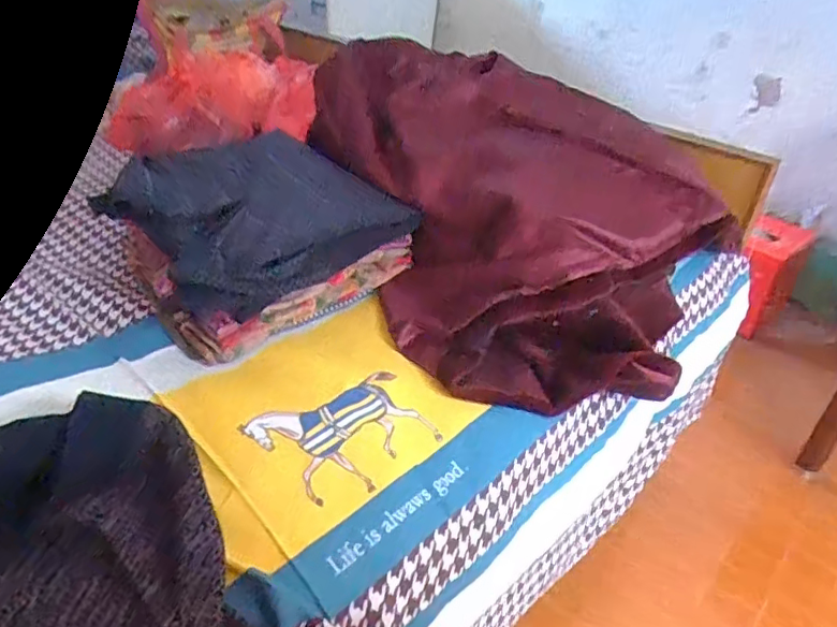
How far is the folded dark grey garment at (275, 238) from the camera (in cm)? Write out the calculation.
Edges: (93, 209), (417, 211)
Physical span: about 43.6 cm
Span in pixels = sqrt((417 - 93)^2 + (211 - 209)^2) = 324 px
Focal length: about 620 px
Depth = focal length * physical span / span in pixels = 620 * 43.6 / 324 = 83.4 cm
